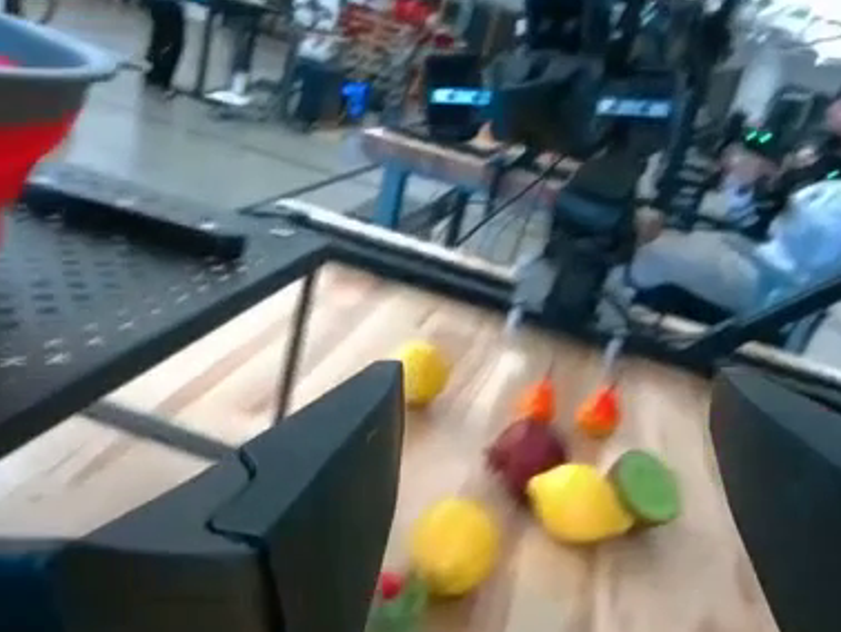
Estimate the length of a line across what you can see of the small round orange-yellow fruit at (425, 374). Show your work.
True size ≈ 4.4 cm
Edges: (418, 342), (431, 401)
Size in the image = sqrt((431 - 418)^2 + (401 - 342)^2) = 60 px
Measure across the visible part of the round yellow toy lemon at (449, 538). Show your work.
True size ≈ 4.3 cm
Edges: (427, 510), (482, 580)
Size in the image = sqrt((482 - 427)^2 + (580 - 510)^2) = 89 px
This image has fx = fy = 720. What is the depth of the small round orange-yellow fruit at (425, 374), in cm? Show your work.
Depth = focal length * true size / size in the image = 720 * 4.4 / 60 = 52.8 cm
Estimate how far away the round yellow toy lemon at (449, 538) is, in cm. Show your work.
Depth = focal length * true size / size in the image = 720 * 4.3 / 89 = 34.8 cm
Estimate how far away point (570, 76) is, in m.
0.461
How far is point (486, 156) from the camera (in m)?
1.739
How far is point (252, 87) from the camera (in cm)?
492.7
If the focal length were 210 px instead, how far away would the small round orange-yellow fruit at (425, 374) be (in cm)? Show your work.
Depth = focal length * true size / size in the image = 210 * 4.4 / 60 = 15.4 cm
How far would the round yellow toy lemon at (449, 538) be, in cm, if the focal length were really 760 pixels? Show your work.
Depth = focal length * true size / size in the image = 760 * 4.3 / 89 = 36.7 cm
